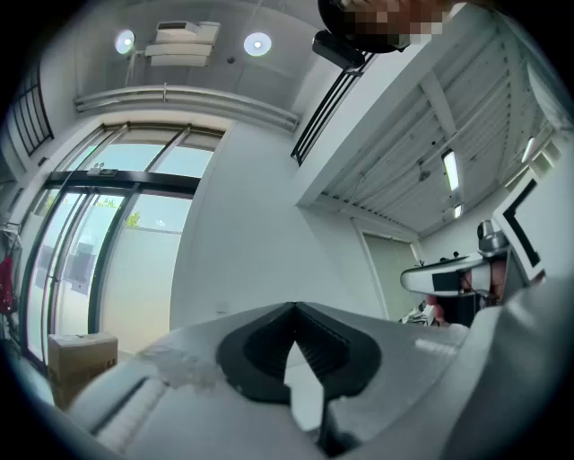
[INFO] farther from viewpoint the spot at x=346, y=202 vs the spot at x=208, y=310: spot at x=346, y=202
[INFO] nearest to cam (the spot at x=245, y=134|the spot at x=199, y=177): spot at x=199, y=177
[INFO] distance the spot at x=358, y=160 to the spot at x=199, y=177 (cm): 211
[INFO] lens-to-spot at x=358, y=160 distance (cm): 146
[INFO] the spot at x=316, y=152 depth (cm): 139
[INFO] the spot at x=204, y=148 distance from viewpoint (cm): 214
[INFO] distance between the spot at x=204, y=148 and the spot at x=316, y=152 (cm): 223
